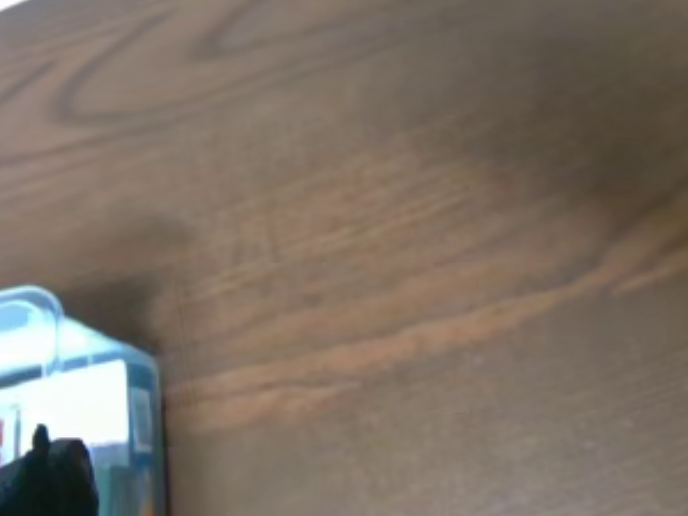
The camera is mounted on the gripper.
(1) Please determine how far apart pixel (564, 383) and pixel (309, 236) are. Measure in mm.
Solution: 167 mm
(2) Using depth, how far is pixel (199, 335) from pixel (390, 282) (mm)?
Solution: 115 mm
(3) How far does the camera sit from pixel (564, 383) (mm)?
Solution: 364 mm
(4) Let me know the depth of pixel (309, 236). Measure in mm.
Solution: 439 mm
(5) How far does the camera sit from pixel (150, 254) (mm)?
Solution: 472 mm
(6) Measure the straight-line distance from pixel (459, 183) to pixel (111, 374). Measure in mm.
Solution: 210 mm
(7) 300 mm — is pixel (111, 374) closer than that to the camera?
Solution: no
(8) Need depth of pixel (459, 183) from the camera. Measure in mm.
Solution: 417 mm
